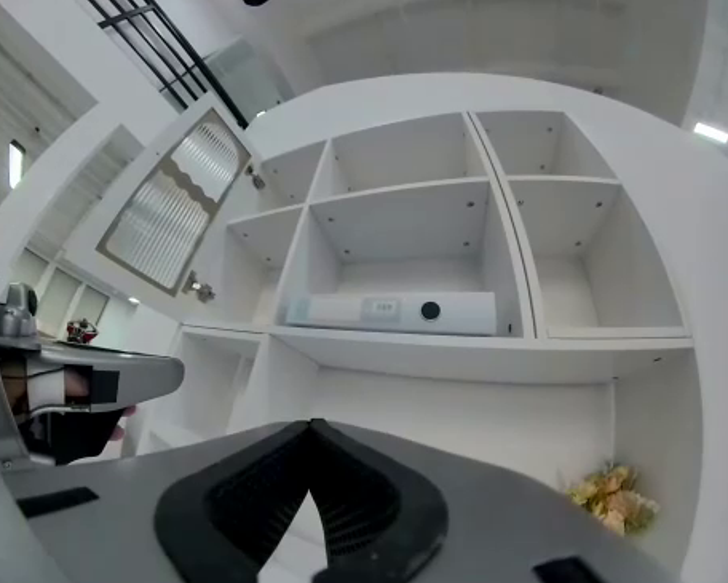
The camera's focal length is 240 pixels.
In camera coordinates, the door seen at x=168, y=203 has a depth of 443 millimetres.
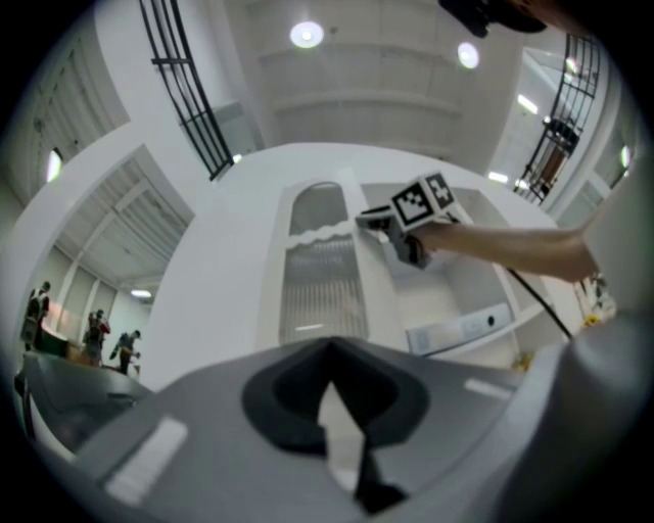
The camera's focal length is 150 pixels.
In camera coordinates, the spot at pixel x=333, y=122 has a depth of 3316 millimetres.
